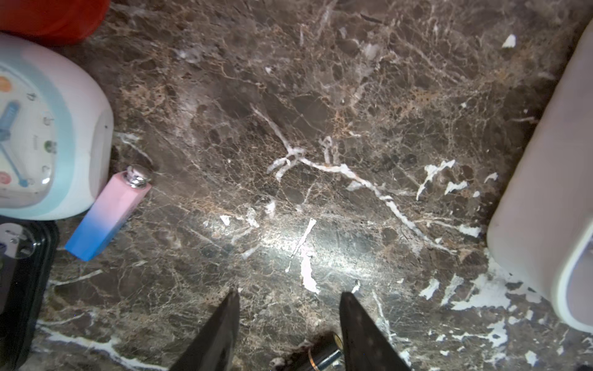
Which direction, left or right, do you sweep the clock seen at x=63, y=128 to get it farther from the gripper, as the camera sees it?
left
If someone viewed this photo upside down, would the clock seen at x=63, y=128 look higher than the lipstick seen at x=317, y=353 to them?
no
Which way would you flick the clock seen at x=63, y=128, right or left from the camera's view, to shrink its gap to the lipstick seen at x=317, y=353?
right
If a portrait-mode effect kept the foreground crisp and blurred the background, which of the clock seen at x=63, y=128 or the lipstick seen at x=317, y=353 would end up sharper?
the clock
